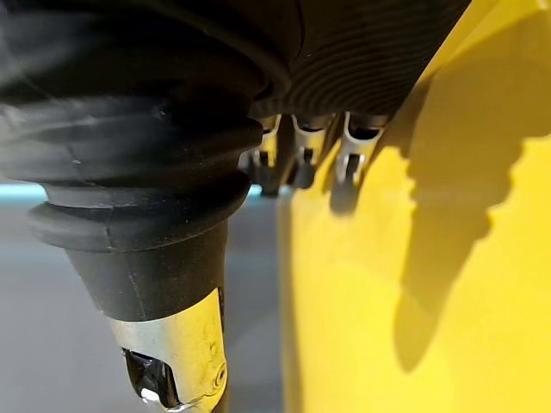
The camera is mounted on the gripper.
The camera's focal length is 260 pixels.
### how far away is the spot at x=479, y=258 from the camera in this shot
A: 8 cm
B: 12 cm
B

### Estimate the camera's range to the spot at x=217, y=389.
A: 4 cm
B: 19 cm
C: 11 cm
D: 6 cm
C

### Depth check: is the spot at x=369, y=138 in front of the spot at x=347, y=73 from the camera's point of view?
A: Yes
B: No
B

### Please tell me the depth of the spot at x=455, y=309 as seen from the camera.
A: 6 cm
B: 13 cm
B

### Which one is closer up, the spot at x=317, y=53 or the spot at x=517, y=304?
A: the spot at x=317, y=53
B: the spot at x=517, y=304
A

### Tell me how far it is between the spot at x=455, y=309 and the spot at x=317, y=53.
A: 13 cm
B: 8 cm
A

